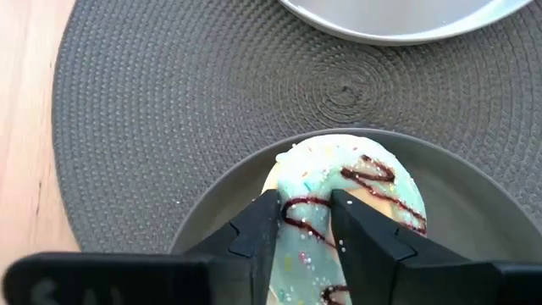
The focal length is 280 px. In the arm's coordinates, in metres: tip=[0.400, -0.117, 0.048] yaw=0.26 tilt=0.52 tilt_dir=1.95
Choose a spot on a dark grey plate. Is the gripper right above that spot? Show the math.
Dark grey plate: at (212, 211)
Where the gripper would land: (298, 203)
Error right in the image ~ -0.049 m
Error up in the image ~ -0.006 m
Image right, in the arm's axes = (cos(yaw), sin(yaw)) = (cos(0.26), sin(0.26)) = (0.966, 0.257)
Image up, in the arm's axes = (-sin(yaw), cos(yaw)) = (-0.257, 0.966)
Move = error right * image right + error up * image up = -0.049 * (0.966, 0.257) + (-0.006) * (-0.257, 0.966) = (-0.046, -0.018) m
New position = tip + move = (0.400, -0.117) + (-0.046, -0.018) = (0.354, -0.135) m
Length of the move = sqrt((-0.046)**2 + (-0.018)**2) = 0.049 m
Lined up (within 0.02 m)? 0.049 >= 0.02, so no
